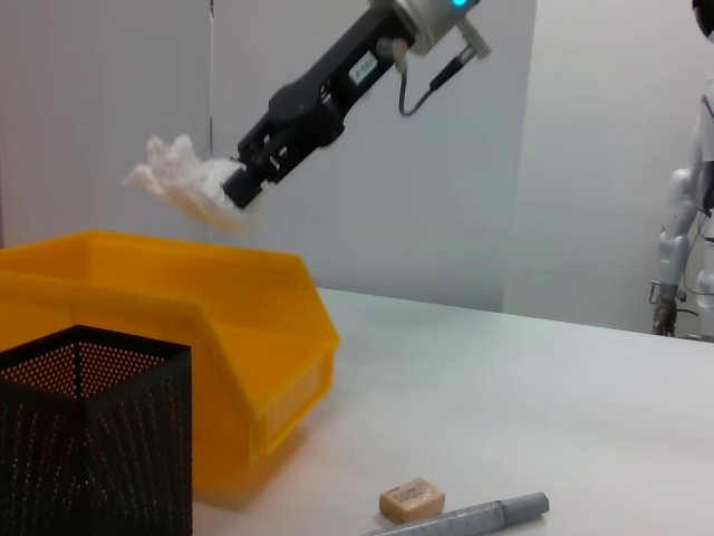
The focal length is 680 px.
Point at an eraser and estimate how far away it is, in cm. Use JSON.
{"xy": [415, 501], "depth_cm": 38.0}
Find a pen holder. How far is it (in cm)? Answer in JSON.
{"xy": [95, 401], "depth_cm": 26.7}
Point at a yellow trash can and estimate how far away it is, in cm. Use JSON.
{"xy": [251, 317], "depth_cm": 49.8}
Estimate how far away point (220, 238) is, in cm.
91.1
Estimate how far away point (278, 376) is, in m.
0.496
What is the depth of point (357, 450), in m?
0.460
